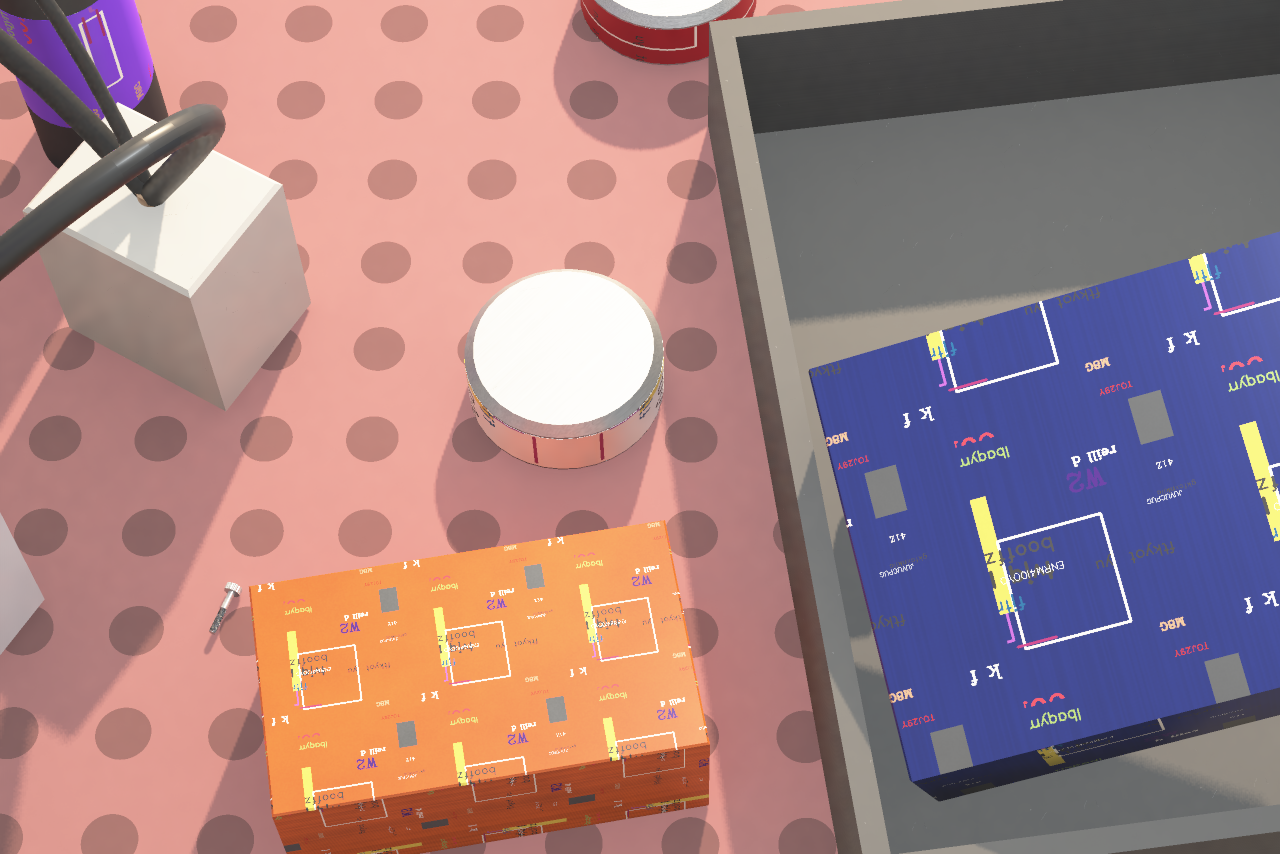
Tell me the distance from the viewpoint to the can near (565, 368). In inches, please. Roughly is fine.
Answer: About 41 inches from the camera.
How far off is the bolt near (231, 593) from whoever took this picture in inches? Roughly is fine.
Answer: It's about 40 inches away.
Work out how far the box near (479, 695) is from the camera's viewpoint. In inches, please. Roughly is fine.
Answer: It's roughly 37 inches from the lens.
